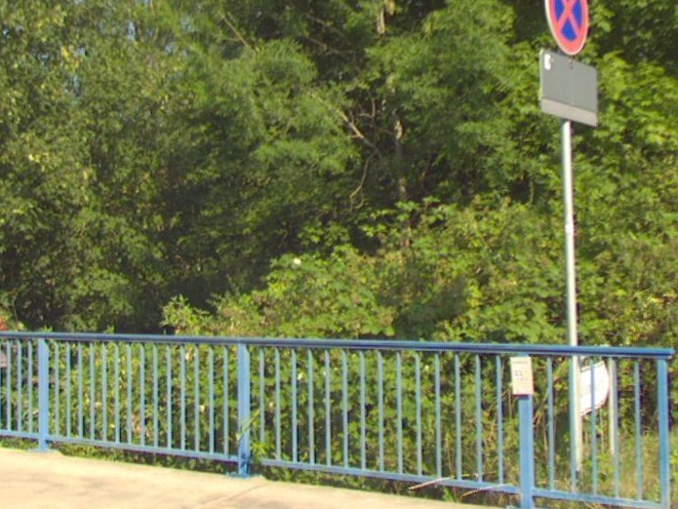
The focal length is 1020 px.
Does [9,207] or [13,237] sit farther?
[13,237]

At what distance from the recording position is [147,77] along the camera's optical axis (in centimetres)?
2131

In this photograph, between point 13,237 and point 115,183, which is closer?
point 13,237

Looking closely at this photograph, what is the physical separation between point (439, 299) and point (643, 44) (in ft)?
22.0

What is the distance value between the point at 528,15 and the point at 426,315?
18.9 feet

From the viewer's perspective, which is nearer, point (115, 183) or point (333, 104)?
point (333, 104)

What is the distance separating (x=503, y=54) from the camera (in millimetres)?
11858

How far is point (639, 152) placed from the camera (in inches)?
554

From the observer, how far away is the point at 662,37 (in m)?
16.3

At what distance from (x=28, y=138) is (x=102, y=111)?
2.91 metres

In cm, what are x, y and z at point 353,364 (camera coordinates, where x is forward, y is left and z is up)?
(838, -9, -86)

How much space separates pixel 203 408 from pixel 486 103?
16.8 ft

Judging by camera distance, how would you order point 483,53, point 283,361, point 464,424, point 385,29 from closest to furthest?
point 283,361, point 464,424, point 483,53, point 385,29

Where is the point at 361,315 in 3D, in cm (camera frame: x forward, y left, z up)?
(918, -16, -52)

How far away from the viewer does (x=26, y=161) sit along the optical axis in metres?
15.7

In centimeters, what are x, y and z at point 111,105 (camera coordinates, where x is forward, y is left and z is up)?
(1965, 448, 286)

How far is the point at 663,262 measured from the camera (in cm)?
957

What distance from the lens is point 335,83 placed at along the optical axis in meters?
16.2

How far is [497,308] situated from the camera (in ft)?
29.2

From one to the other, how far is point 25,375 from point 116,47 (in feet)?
46.1

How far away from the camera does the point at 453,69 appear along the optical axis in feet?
40.4

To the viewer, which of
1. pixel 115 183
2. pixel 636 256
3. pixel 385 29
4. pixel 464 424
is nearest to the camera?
pixel 464 424

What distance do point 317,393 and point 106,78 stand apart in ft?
50.6
